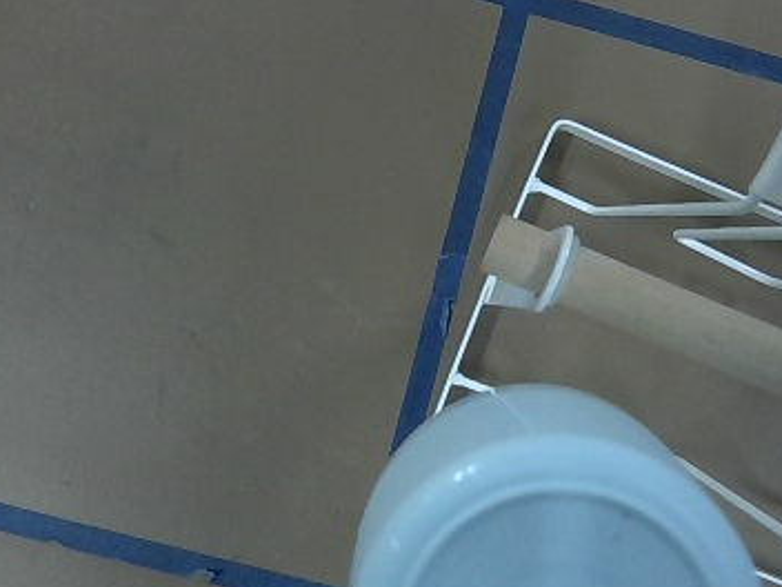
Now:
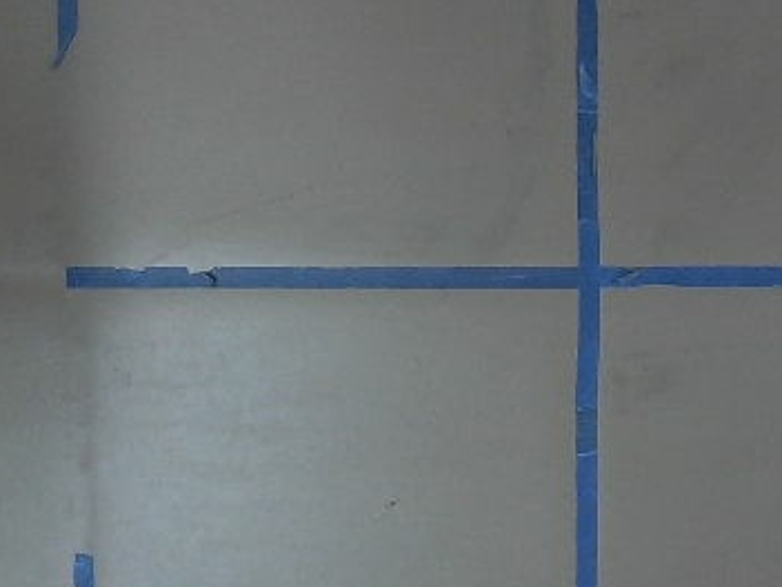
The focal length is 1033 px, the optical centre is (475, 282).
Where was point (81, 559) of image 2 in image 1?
out of view
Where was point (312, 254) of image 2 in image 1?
out of view
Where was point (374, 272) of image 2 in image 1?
out of view
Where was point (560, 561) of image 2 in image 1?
out of view
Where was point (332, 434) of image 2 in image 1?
out of view
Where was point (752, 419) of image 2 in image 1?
out of view
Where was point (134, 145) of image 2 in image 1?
out of view
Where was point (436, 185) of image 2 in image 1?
out of view
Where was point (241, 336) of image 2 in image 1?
out of view
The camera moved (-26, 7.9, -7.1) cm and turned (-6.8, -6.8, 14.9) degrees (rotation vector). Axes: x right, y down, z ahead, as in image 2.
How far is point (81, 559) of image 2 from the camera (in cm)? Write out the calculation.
In image 1: out of view, so can't triangulate
Estimated depth ~ 50.9 cm
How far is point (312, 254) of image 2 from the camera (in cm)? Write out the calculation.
In image 1: out of view, so can't triangulate
Estimated depth ~ 49.0 cm
